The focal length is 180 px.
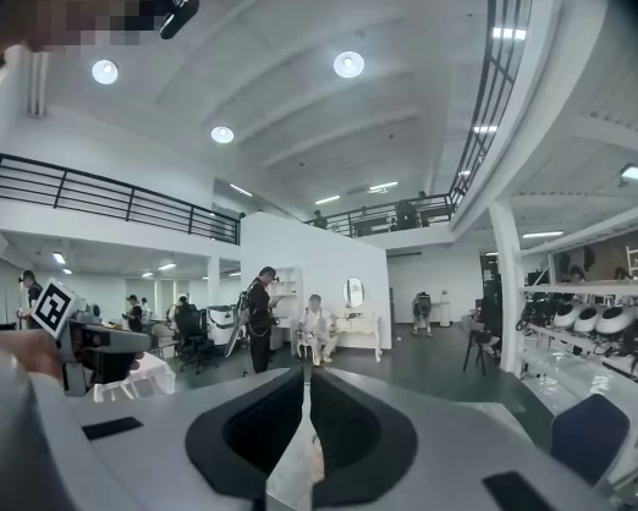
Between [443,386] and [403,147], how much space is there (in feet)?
22.593

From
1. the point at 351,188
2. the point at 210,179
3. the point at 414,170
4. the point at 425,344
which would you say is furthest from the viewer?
the point at 351,188

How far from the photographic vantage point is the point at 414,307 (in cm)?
450.8

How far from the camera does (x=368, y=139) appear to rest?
18.419 ft

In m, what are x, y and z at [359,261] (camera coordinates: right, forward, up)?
(0.846, 3.766, -0.109)

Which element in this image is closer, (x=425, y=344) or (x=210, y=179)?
(x=425, y=344)

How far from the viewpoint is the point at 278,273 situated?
13.930ft

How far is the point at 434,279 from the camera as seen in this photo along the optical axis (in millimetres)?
5264

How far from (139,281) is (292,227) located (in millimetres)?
6699

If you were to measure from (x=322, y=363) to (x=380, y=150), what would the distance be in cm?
679.6

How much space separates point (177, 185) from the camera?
3882 mm

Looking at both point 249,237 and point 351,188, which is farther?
point 351,188

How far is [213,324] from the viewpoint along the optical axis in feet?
11.208

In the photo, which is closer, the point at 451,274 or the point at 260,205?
the point at 451,274

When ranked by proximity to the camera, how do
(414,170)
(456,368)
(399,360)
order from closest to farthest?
(456,368)
(399,360)
(414,170)

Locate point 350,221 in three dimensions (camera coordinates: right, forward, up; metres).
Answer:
(0.970, 5.703, 1.051)

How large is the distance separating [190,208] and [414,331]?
6862 millimetres

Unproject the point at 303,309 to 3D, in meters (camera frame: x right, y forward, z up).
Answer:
(-0.337, 3.965, -1.213)

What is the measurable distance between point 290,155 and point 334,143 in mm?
1582

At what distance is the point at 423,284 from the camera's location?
536.1cm

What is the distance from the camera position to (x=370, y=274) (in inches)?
143.32

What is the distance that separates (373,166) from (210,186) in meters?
5.829

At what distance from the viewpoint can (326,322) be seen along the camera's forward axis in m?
3.254
